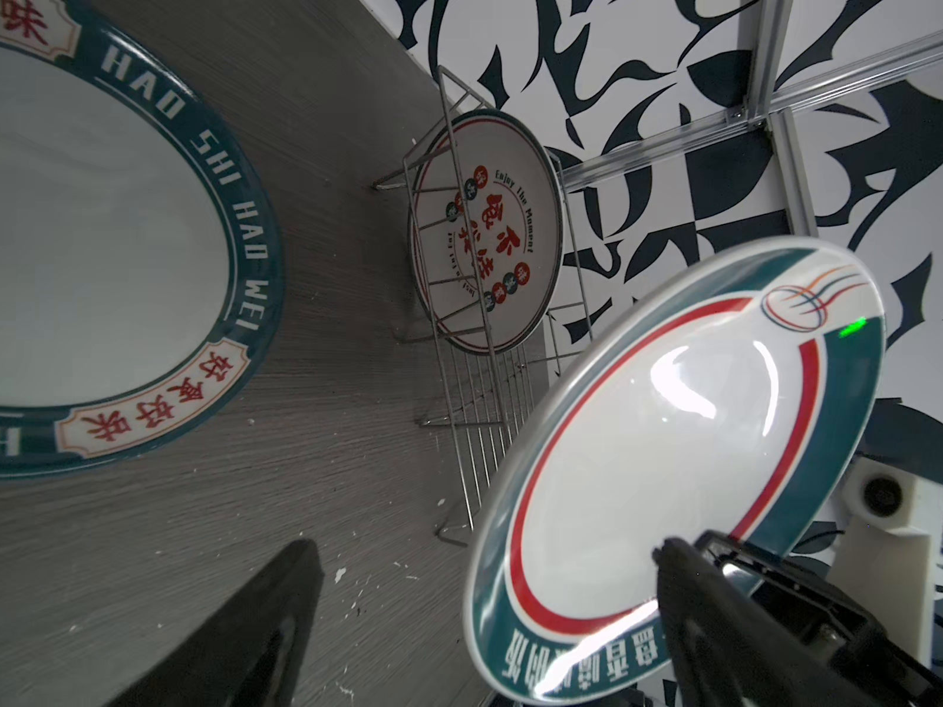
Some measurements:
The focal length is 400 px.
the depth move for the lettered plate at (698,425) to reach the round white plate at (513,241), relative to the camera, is farther
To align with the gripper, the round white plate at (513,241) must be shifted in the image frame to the left.
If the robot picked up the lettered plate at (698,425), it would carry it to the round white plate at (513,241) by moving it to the left in the frame.
